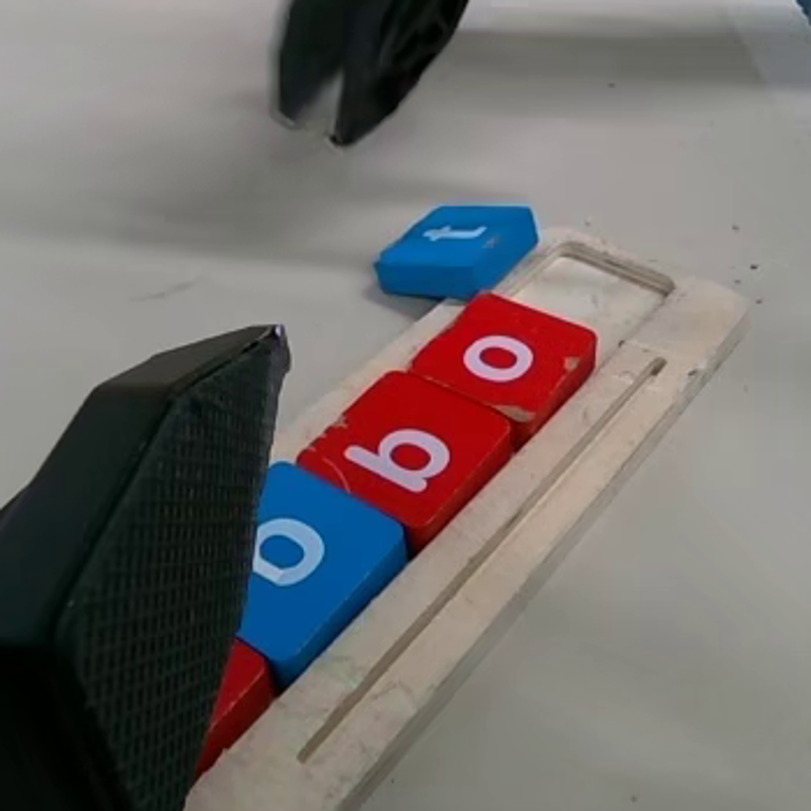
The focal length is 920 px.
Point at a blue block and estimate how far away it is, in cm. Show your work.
Pixel: (459, 251)
Edges: (383, 252), (527, 252)
Span in pixels = 527 - 383 = 144 px
Actual span ~ 3.5 cm
Distance = focal length * actual span / span in pixels = 920 * 3.5 / 144 = 22.4 cm
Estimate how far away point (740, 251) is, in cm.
23.9
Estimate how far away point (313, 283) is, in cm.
22.8
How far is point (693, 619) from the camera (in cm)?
15.2
